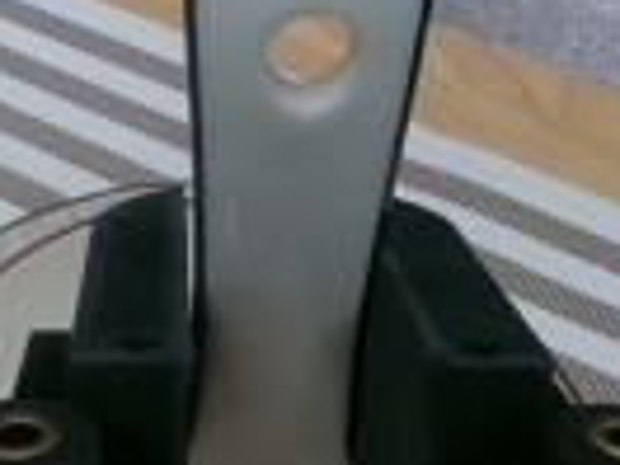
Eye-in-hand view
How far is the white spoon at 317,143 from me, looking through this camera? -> 8.7 cm
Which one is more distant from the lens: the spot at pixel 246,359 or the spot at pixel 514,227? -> the spot at pixel 514,227
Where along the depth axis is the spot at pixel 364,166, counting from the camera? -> 8.9 cm
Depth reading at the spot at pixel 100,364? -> 7.4 cm
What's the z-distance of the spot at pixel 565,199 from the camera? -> 32.5 cm
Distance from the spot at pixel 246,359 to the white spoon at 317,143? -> 2.2 cm
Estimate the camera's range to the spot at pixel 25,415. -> 7.1 cm
